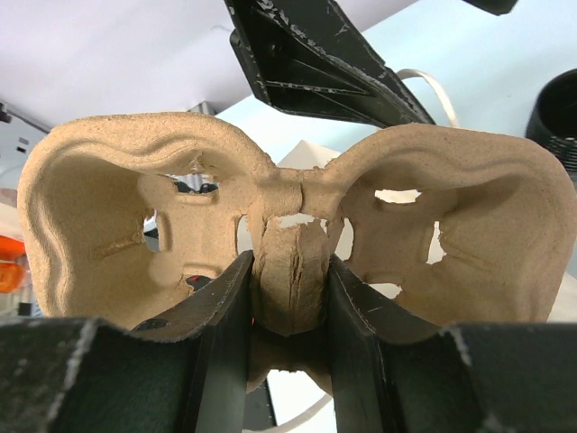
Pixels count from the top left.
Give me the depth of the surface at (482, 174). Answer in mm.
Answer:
124 mm.
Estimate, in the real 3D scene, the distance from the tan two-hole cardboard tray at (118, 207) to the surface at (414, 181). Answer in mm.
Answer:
125 mm.
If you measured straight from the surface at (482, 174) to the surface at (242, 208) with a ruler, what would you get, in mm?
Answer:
95 mm.
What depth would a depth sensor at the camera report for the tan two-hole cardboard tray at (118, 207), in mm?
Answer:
154 mm.
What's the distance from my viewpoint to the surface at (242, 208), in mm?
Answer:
154 mm.
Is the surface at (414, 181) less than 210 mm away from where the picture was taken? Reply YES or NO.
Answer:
YES.
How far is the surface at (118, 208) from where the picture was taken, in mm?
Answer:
154 mm.
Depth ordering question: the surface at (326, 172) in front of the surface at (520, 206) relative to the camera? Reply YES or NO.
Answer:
YES.
